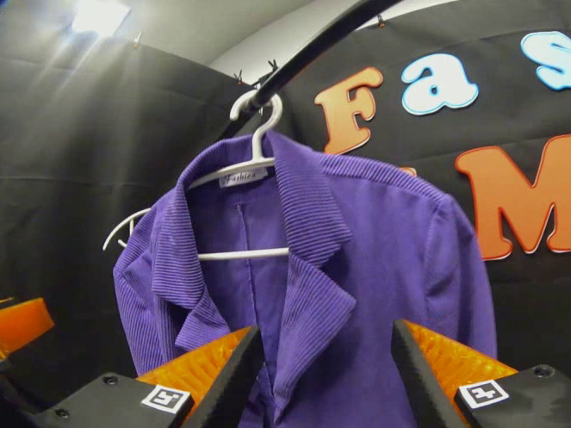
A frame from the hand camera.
Between point (470, 115) and point (422, 107), the one closer to the camera is point (470, 115).
Judging by eye, point (454, 142) is 65.4 centimeters from the camera.
Point (439, 180) is at a depth of 69.5 centimeters.
